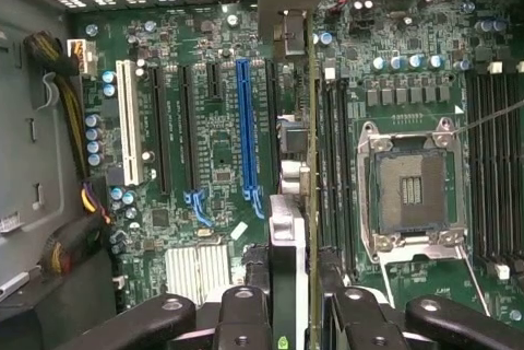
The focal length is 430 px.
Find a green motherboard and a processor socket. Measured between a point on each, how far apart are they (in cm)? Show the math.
Green motherboard: pixel (190, 62), depth ≈ 30.9 cm
Processor socket: pixel (411, 186), depth ≈ 31.4 cm
Difference in the image plane ≈ 18.3 cm
Depth difference = 31.4 − 30.9 = 0.5 cm
Total distance = √(difference in the image plane² + depth difference²) = √(18.3² + 0.5²) = 18.3 cm
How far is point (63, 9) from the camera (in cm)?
29.4
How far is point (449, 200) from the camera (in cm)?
31.5
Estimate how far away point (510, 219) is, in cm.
31.5
